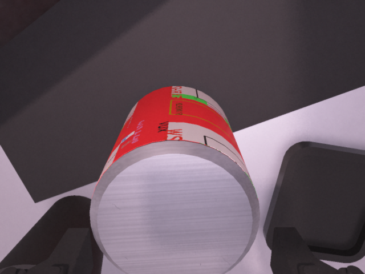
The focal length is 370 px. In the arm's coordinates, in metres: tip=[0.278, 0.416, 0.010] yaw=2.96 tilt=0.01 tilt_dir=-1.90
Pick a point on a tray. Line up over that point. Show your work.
Tray: at (321, 200)
Going straight down, the gripper lands at: (181, 245)
Error right in the image: about 0.106 m
Error up in the image: about -0.041 m (measured parallel to the ground, though from here the point appears above the landing spot)
Image right, in the arm's axes = (cos(yaw), sin(yaw)) = (cos(2.96), sin(2.96)) = (-0.984, 0.181)
Image up, in the arm's axes = (-sin(yaw), cos(yaw)) = (-0.181, -0.984)
Move = error right * image right + error up * image up = 0.106 * (-0.984, 0.181) + (-0.041) * (-0.181, -0.984) = (-0.097, 0.060) m
Target = tip + move = (0.278, 0.416) + (-0.097, 0.060) = (0.181, 0.476) m
Distance to move = sqrt((-0.097)^2 + 0.060^2) = 0.114 m
Lined up to begin with (within 0.02 m)? 0.114 >= 0.02, so no
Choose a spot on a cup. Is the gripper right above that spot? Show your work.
Cup: at (51, 234)
Going straight down, the gripper lands at: (181, 245)
Error right in the image: about -0.077 m
Error up in the image: about -0.030 m (measured parallel to the ground, though from here the point appears above the landing spot)
Image right, in the arm's axes = (cos(yaw), sin(yaw)) = (cos(2.96), sin(2.96)) = (-0.984, 0.181)
Image up, in the arm's axes = (-sin(yaw), cos(yaw)) = (-0.181, -0.984)
Move = error right * image right + error up * image up = -0.077 * (-0.984, 0.181) + (-0.030) * (-0.181, -0.984) = (0.081, 0.016) m
Target = tip + move = (0.278, 0.416) + (0.081, 0.016) = (0.359, 0.432) m
Distance to move = sqrt(0.081^2 + 0.016^2) = 0.083 m
Lined up (within 0.02 m)? 0.083 >= 0.02, so no
